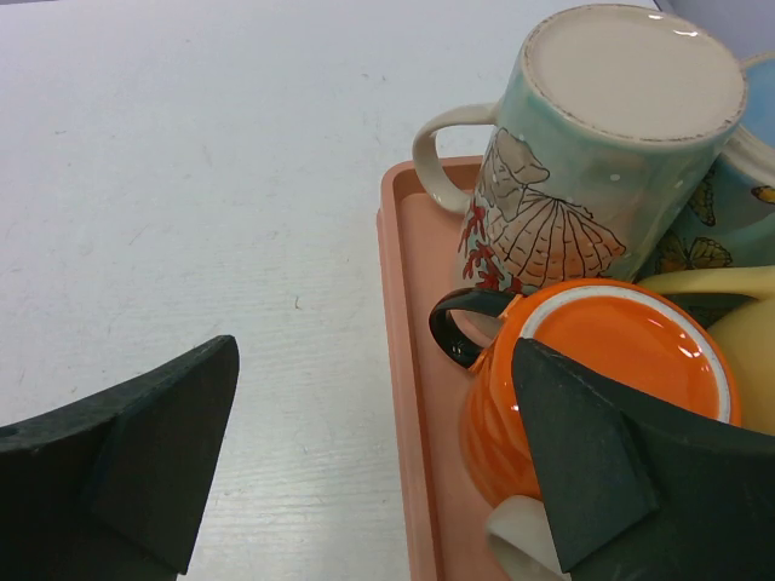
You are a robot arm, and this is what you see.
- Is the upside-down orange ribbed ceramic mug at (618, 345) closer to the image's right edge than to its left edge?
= yes
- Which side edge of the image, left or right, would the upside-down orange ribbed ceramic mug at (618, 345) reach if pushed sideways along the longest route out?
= left
